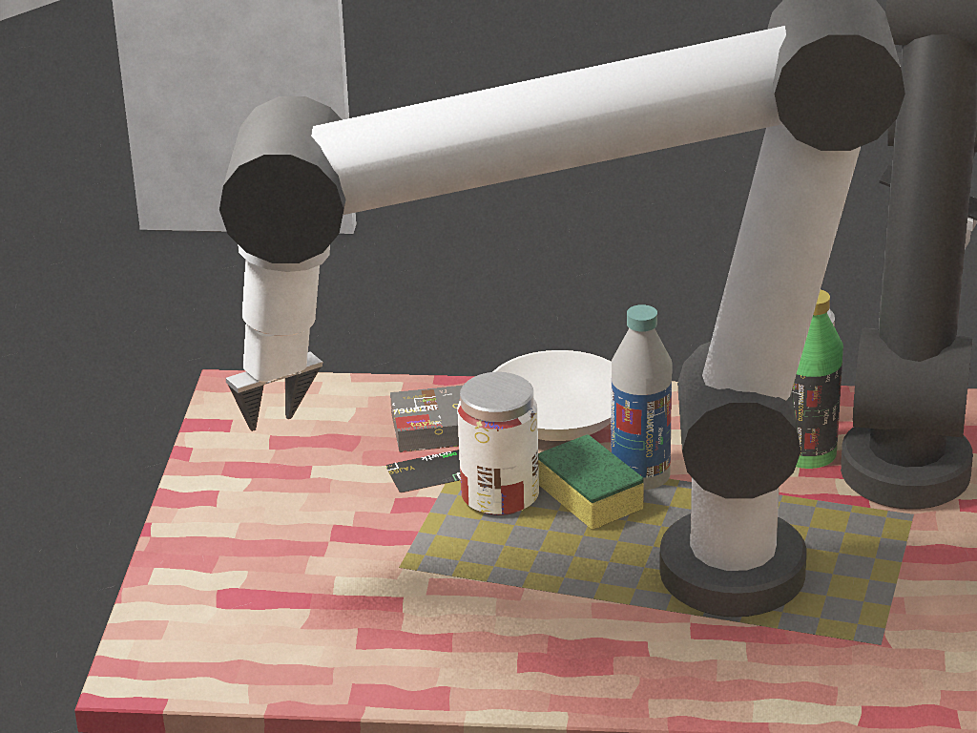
Operator: Is the surface at [481, 362] more remote from the camera than the bowl at [567, 391]?
Robot: yes
Operator: Is the bottle at [642, 399] or the surface at [969, 281] the nearer one?
Robot: the bottle at [642, 399]
Operator: Estimate how far the bottle at [642, 399] lies from the bowl at [567, 391] in the physical scene. Use meters. Round it.
Robot: 0.2 m
Operator: Between the jar at [498, 443] and the surface at [969, 281], how far is it? Use meters. Round it.
Robot: 2.2 m
